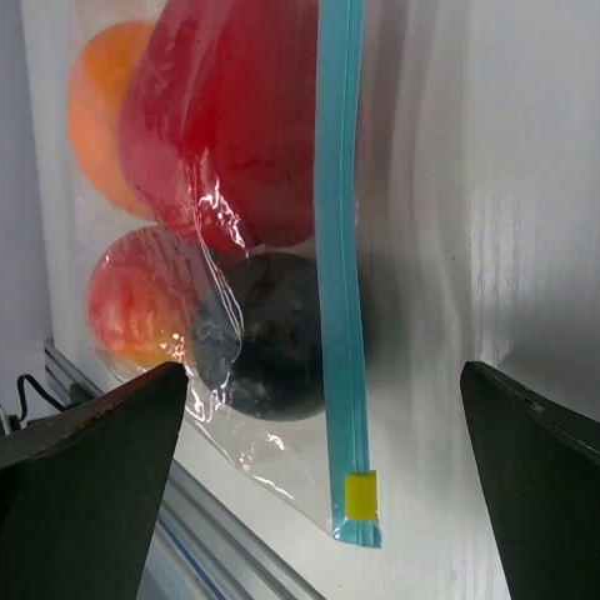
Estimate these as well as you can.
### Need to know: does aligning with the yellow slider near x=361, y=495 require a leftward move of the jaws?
No

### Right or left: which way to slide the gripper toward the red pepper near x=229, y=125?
left

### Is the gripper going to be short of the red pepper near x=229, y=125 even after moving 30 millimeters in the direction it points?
Yes

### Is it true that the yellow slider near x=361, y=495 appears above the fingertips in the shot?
No

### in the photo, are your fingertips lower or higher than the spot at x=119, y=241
Lower

